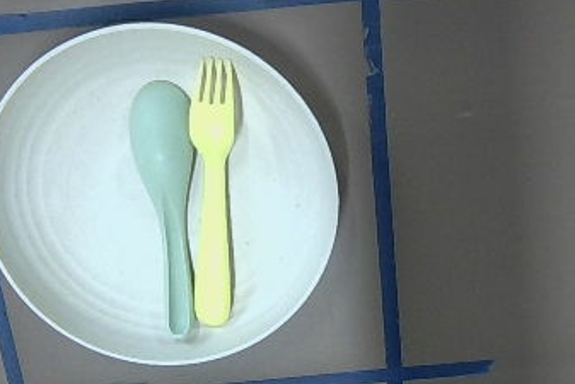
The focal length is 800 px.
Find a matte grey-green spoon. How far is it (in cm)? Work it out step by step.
Location: (164, 151)
Edges: (155, 81), (181, 337)
Size in pixels = sqrt((181 - 155)^2 + (337 - 81)^2) = 257 px
Physical size: about 15.1 cm
Distance = focal length * physical size / size in pixels = 800 * 15.1 / 257 = 47.0 cm
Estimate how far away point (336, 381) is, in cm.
50.5
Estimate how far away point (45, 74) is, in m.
0.432
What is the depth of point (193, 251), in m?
0.474
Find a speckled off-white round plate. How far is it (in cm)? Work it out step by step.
Location: (65, 203)
Edges: (158, 24), (158, 364)
Size in pixels = 364 - 24 = 340 px
Physical size: about 19.7 cm
Distance = focal length * physical size / size in pixels = 800 * 19.7 / 340 = 46.4 cm
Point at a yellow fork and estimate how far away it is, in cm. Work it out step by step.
Location: (212, 108)
Edges: (212, 58), (212, 325)
Size in pixels = 325 - 58 = 267 px
Physical size: about 15.5 cm
Distance = focal length * physical size / size in pixels = 800 * 15.5 / 267 = 46.4 cm
